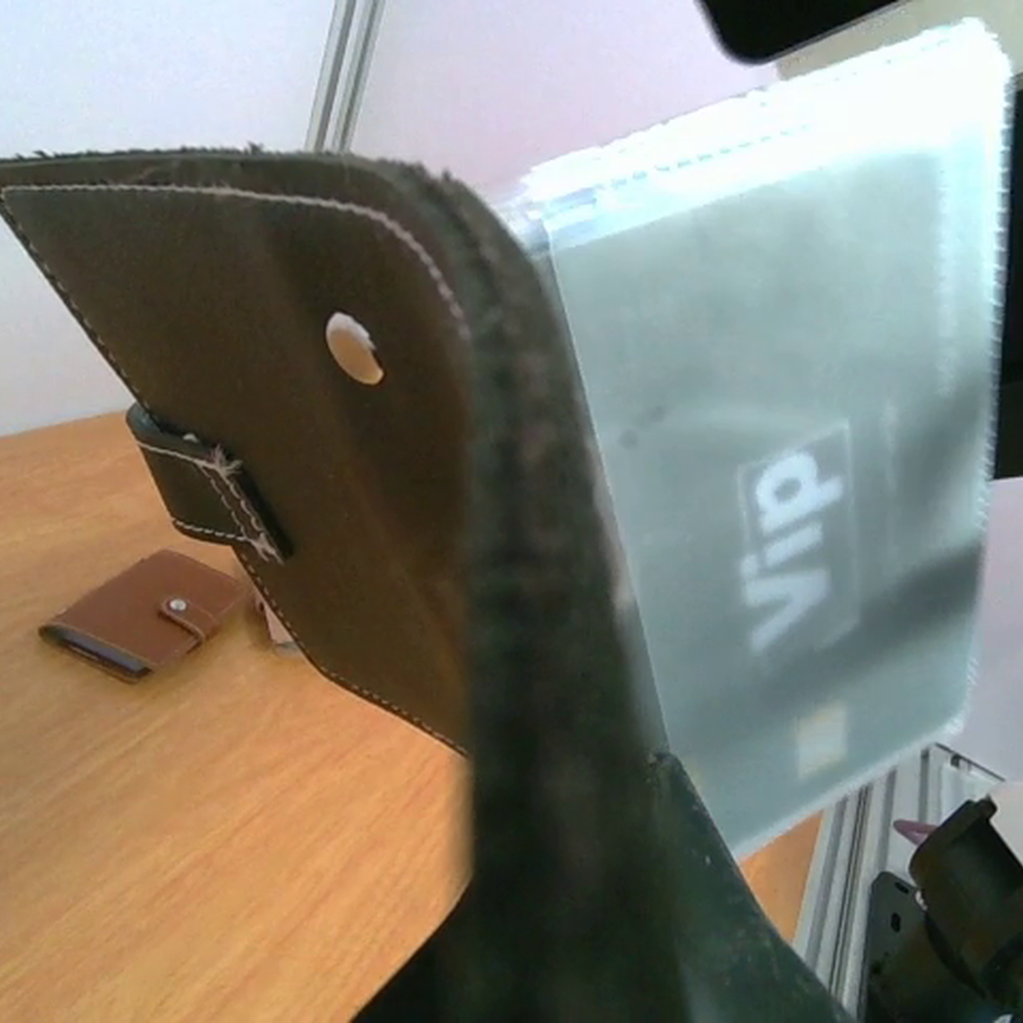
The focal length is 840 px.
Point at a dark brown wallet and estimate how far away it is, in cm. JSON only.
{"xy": [133, 627], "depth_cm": 52.2}
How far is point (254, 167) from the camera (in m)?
0.077
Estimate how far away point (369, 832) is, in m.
0.479
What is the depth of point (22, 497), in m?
0.609
